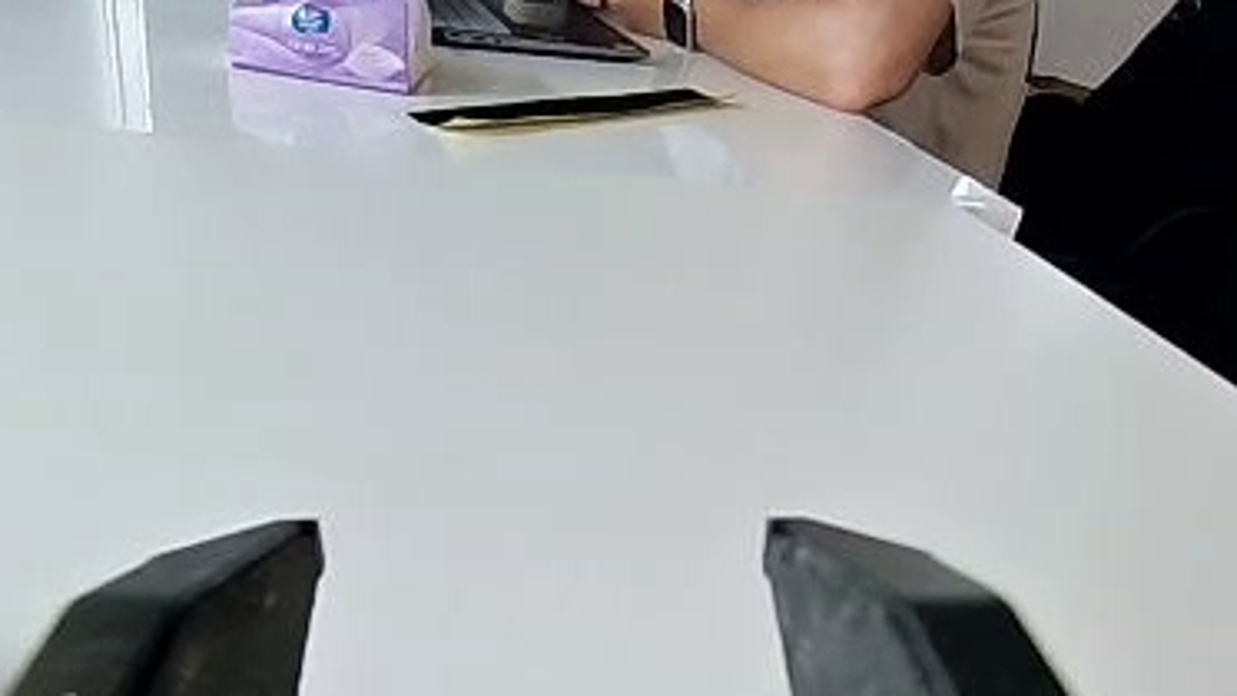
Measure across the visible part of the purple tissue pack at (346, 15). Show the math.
Real size ≈ 12.1 cm
Edge pixels: (231, 1), (425, 25)
Apparent size = √((425 − 231)² + (25 − 1)²) = 195 px
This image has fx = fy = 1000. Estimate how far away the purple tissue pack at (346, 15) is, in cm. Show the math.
Distance from the camera = focal length × real size / apparent size = 1000 × 12.1 / 195 = 62.1 cm
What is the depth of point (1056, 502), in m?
0.31
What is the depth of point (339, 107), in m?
0.59
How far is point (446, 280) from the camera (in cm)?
39.8
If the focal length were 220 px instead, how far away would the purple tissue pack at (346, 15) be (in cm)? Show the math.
Distance from the camera = focal length × real size / apparent size = 220 × 12.1 / 195 = 13.7 cm
